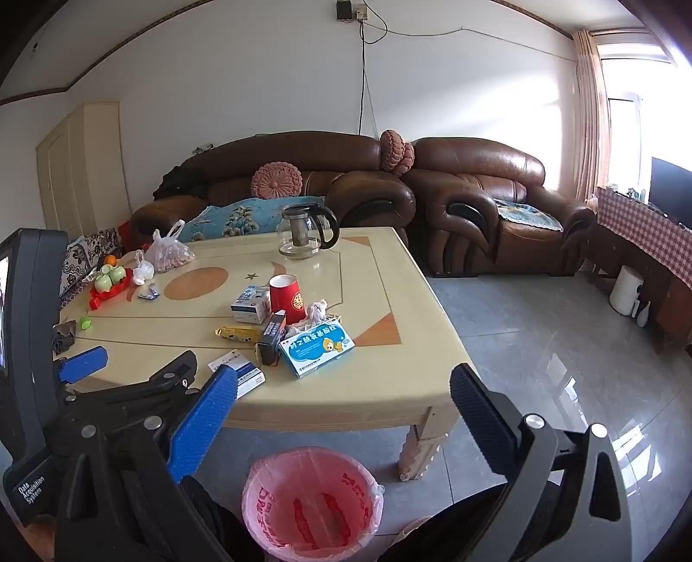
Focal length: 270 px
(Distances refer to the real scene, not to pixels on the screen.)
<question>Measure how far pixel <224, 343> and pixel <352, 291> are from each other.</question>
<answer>0.304 m.</answer>
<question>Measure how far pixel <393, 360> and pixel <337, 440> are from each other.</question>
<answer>0.483 m.</answer>
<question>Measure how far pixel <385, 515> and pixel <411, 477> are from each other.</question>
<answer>0.135 m.</answer>
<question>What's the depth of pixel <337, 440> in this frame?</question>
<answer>0.738 m.</answer>
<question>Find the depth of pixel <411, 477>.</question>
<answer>0.587 m.</answer>
